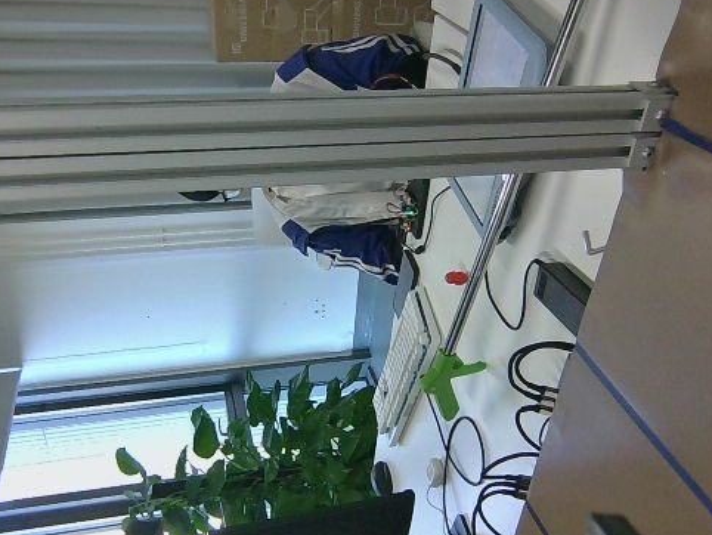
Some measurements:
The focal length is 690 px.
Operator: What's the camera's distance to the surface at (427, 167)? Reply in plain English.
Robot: The surface at (427, 167) sits about 0.521 m away.
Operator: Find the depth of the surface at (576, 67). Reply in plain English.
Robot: Around 0.799 m.
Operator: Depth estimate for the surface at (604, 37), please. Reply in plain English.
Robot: Roughly 0.749 m from the viewpoint.
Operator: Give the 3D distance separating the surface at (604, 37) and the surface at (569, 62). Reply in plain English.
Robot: ~0.068 m
